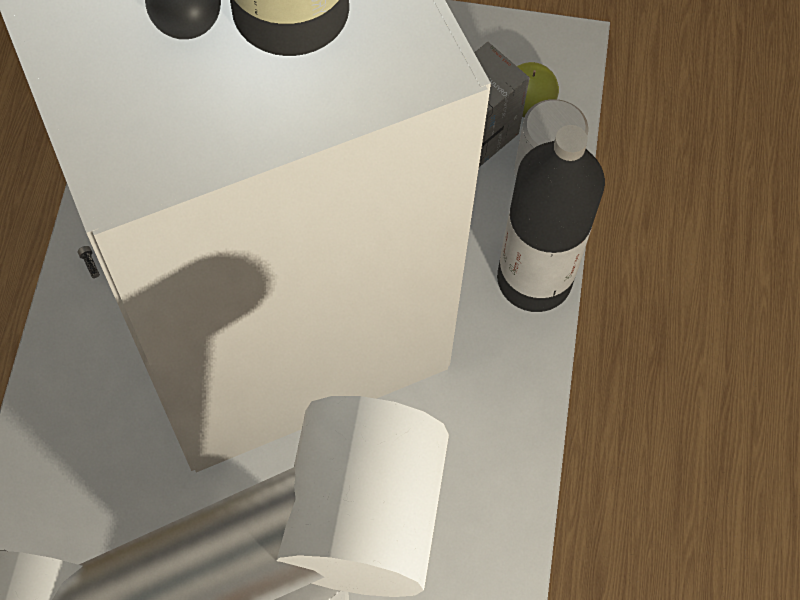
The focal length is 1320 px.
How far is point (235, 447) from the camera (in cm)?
141.2
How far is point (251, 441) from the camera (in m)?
1.42
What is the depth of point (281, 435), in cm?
144.1
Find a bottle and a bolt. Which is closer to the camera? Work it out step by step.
Bottle: pixel (549, 221), depth ≈ 131.1 cm
Bolt: pixel (88, 260), depth ≈ 151.6 cm
Depths: 131.1 < 151.6
Answer: bottle
